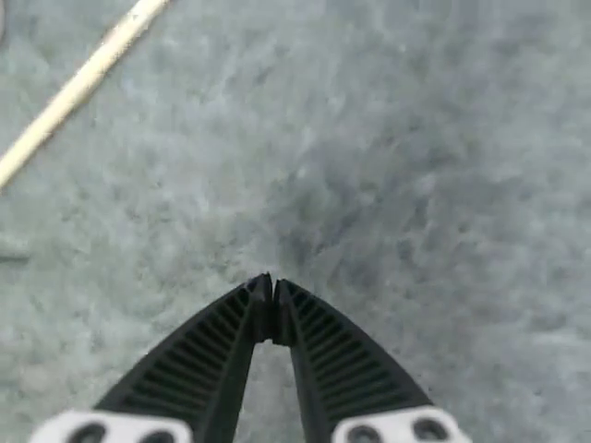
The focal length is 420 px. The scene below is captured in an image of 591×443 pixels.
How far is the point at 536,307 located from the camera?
0.151 meters

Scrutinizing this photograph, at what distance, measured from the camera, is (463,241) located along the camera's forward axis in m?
0.152

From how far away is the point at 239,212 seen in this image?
0.500ft

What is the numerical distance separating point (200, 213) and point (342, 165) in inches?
2.15

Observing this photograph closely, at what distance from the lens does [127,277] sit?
0.152 meters

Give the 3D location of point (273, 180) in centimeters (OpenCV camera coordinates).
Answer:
(-1.1, -1.5, 15.2)

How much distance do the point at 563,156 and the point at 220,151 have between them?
12.5cm

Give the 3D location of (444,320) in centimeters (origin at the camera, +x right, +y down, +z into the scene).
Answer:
(5.1, 3.6, 15.1)

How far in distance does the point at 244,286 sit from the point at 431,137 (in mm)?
87

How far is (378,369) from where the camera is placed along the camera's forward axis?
90 millimetres

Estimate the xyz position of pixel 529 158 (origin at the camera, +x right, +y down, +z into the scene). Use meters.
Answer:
(0.082, -0.023, 0.152)

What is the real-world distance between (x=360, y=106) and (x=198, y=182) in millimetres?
66

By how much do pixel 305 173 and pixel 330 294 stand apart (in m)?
0.045

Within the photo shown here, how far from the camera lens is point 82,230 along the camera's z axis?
152mm

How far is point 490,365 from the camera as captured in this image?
5.94 inches

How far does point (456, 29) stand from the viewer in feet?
0.500

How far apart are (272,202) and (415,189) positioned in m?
0.052

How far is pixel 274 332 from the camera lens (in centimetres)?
12.3
